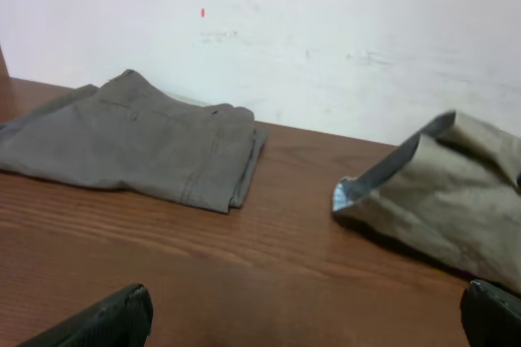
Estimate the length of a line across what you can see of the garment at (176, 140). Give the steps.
True size ~ 30.9 cm
Edge pixels: (27, 113), (257, 156)
Size in pixels = sqrt((257 - 27)**2 + (156 - 113)**2) = 234 px
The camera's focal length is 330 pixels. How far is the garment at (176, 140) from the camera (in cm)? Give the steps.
Distance from the camera = focal length * true size / size in pixels = 330 * 30.9 / 234 = 43.6 cm
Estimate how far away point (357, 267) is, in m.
0.341
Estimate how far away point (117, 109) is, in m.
0.470
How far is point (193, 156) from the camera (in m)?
0.425
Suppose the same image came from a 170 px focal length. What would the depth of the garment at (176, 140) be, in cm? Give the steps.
Distance from the camera = focal length * true size / size in pixels = 170 * 30.9 / 234 = 22.4 cm
